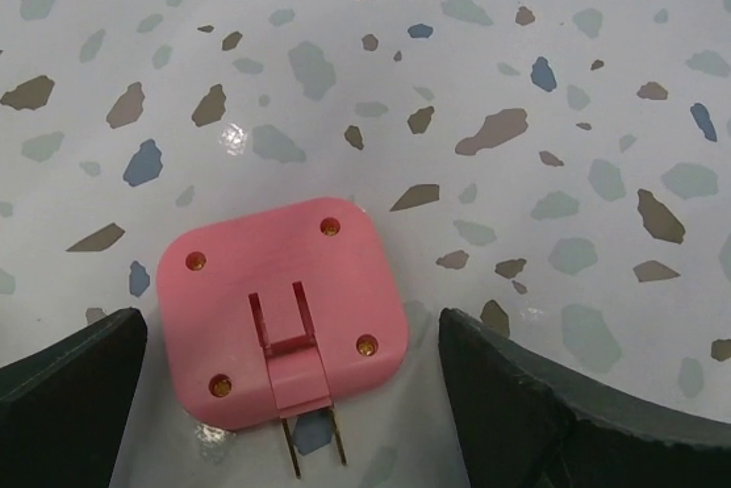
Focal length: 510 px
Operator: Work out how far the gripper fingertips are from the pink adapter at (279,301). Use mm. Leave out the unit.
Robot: 10
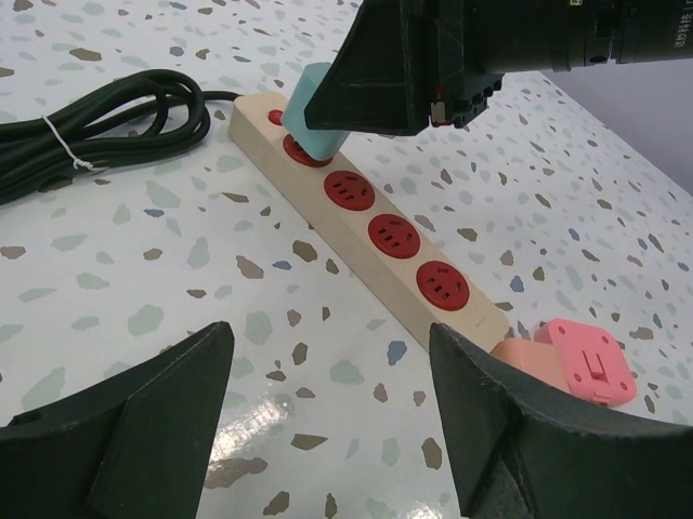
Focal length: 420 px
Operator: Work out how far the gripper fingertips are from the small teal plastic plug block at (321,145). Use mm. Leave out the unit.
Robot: 156
